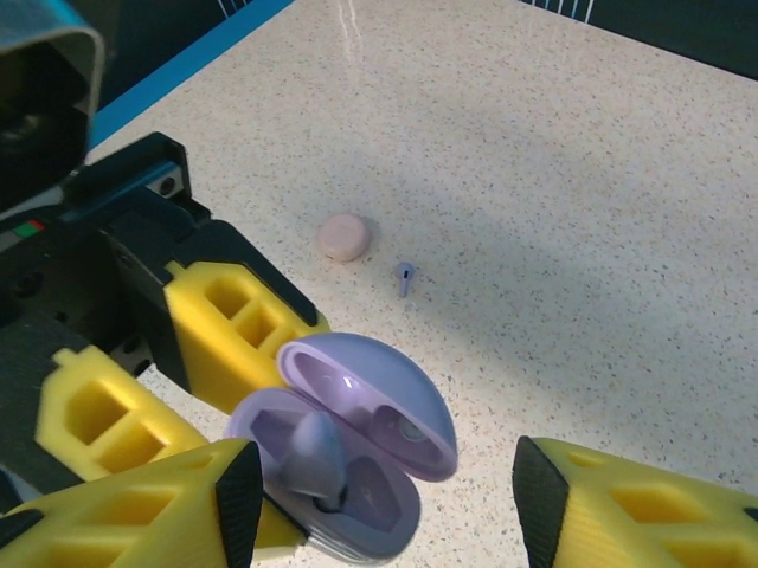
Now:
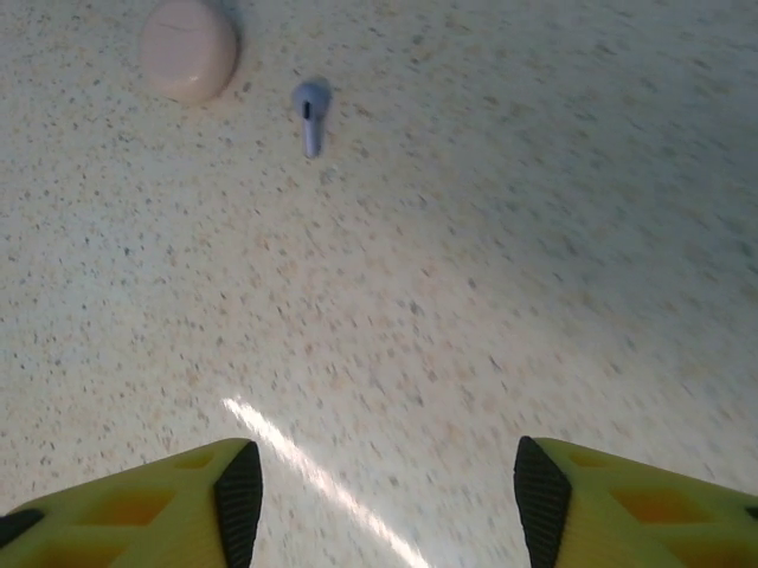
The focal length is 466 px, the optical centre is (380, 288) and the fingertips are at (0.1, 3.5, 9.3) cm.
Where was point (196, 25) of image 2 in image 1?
[355, 227]
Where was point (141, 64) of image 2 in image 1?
[318, 238]
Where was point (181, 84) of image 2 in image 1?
[338, 250]
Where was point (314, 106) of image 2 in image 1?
[409, 273]
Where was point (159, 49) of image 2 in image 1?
[331, 233]
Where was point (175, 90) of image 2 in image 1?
[333, 253]
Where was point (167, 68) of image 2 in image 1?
[333, 242]
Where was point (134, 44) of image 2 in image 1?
[308, 227]
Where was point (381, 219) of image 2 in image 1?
[436, 332]
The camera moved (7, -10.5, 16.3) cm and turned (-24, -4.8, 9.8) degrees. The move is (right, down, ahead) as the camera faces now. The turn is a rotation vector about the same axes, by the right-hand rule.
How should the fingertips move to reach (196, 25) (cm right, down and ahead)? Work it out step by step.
Same point in image 1: (355, 227)
Lens distortion: small
Corrected for the turn = (355, 227) rotated by (24, 4.8, -9.8) degrees = (363, 7)
Shift in x = 363 - 196 = 167 px
Pixels from centre = 363 - 380 = -17 px
Depth = (focal length * move right - pixels from centre * move ahead) / shift = (466 * 7 - (-17) * 16.3) / 167 = (3262 - (-277.1)) / 167 = 3539.1 / 167 = 21.2 cm
Right of the camera ≈ -8.5 cm
Down from the camera ≈ -12.2 cm
From the fingertips = (right, down, depth) - fingertips = (-8.5, -12.2, 21.2) - (0.1, 3.5, 9.3) = (-8.6, -15.7, 11.9) cm
Between the fingers? no
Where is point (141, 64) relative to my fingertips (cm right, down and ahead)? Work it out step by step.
Same point in image 1: (318, 238)
Lens distortion: small
Corrected for the turn = (318, 238) rotated by (24, 4.8, -9.8) degrees = (325, 30)
Shift in x = 325 - 141 = 184 px
Pixels from centre = 325 - 380 = -55 px
Depth = (focal length * move right - pixels from centre * move ahead) / shift = (466 * 7 - (-55) * 16.3) / 184 = (3262 - (-896.5)) / 184 = 4158.5 / 184 = 22.6 cm
Right of the camera ≈ -11.8 cm
Down from the camera ≈ -11.1 cm
From the fingertips = (right, down, depth) - fingertips = (-11.8, -11.1, 22.6) - (0.1, 3.5, 9.3) = (-11.9, -14.6, 13.3) cm
Between the fingers? no
